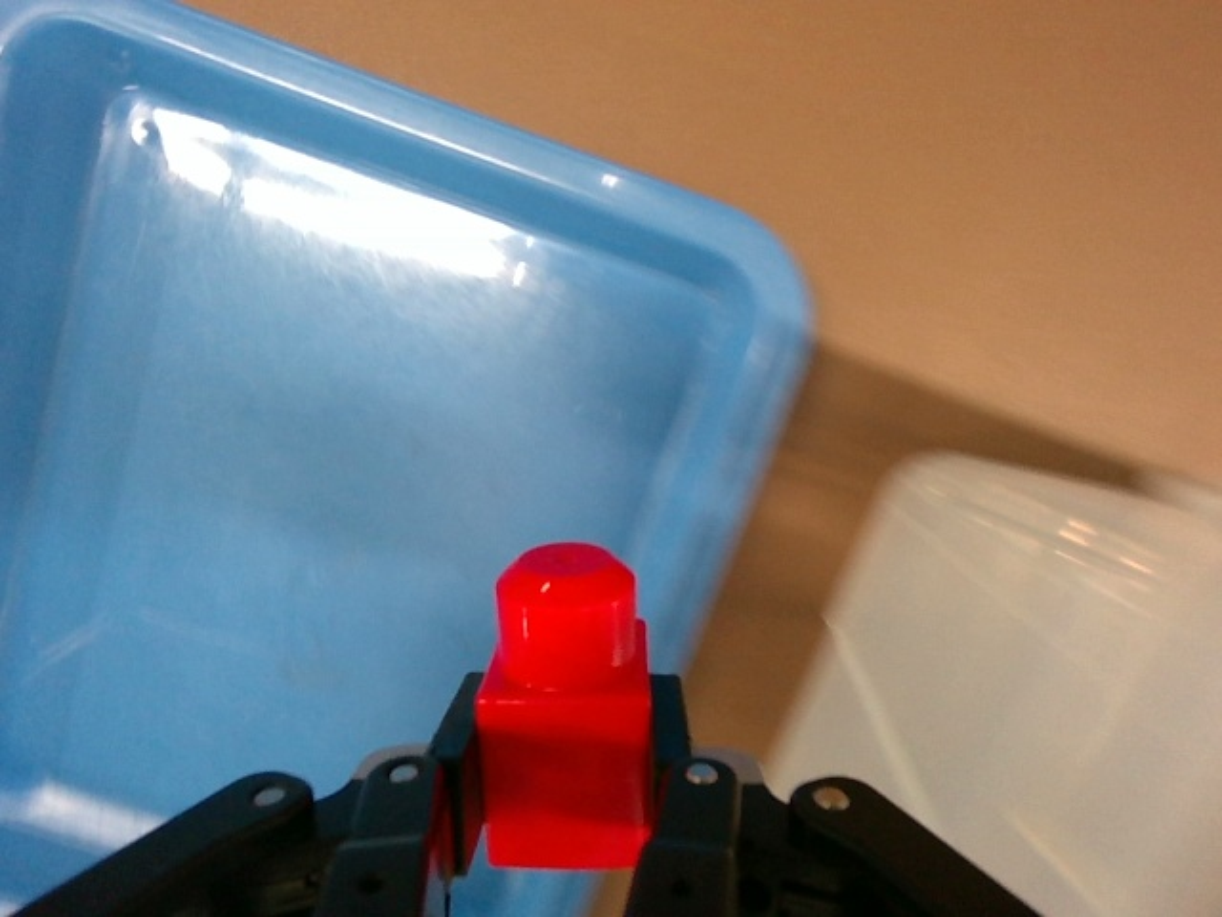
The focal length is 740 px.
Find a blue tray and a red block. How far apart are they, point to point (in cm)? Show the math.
Blue tray: pixel (350, 342), depth ≈ 24.9 cm
Red block: pixel (562, 705), depth ≈ 13.0 cm
Difference in the image plane ≈ 11.6 cm
Depth difference = 24.9 - 13.0 = 11.9 cm
Total distance = sqrt(difference in the image plane^2 + depth difference^2) = sqrt(11.6^2 + 11.9^2) = 16.6 cm
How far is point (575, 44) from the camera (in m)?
0.228
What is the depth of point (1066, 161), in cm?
23.5
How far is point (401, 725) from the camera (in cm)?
27.8
